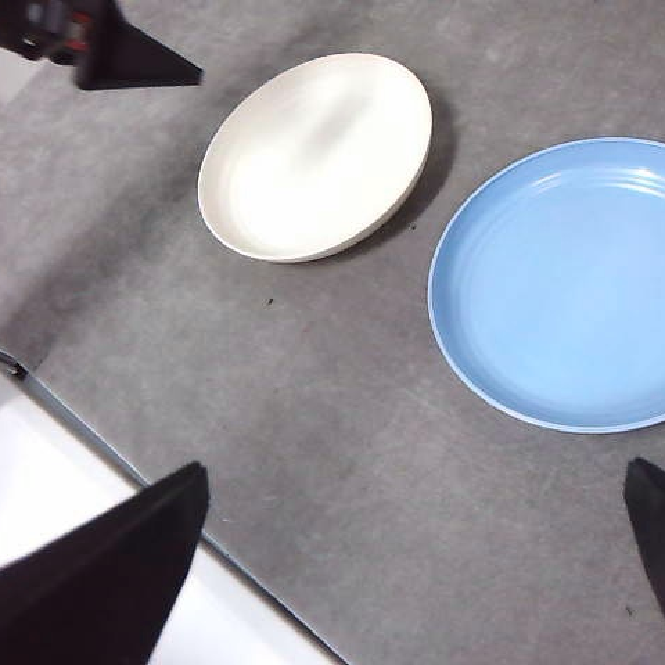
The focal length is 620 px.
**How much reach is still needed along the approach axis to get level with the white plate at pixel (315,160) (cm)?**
42.9 cm

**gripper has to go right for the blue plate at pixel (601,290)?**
Yes

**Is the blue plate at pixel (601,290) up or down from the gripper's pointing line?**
Down

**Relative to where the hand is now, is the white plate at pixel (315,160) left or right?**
Left

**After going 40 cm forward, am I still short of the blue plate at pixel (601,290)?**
No

